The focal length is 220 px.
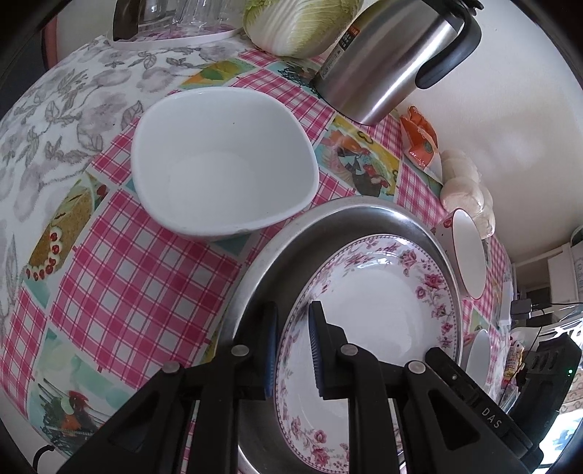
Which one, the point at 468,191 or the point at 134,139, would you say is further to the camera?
the point at 468,191

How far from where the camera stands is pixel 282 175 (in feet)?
0.493

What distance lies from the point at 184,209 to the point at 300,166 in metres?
0.090

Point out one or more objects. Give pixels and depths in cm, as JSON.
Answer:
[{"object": "floral plate", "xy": [383, 328], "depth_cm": 15.9}]

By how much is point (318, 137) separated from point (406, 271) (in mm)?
169

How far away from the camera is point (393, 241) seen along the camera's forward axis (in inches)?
6.01

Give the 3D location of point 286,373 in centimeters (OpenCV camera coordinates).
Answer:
(-0.3, 6.7, 11.1)

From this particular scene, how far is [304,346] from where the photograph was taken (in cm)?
12.6

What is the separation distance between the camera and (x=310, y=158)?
135mm

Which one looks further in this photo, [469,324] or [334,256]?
[469,324]

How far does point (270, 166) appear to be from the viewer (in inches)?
6.41

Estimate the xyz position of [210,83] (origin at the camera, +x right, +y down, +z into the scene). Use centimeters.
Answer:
(-9.3, -19.3, 19.3)

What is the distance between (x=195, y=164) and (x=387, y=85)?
25.3cm

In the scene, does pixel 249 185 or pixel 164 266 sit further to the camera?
pixel 249 185

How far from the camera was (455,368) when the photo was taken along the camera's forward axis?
136 mm

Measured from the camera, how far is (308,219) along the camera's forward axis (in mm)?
120

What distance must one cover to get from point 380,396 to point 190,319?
0.424 ft

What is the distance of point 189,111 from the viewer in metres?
0.121
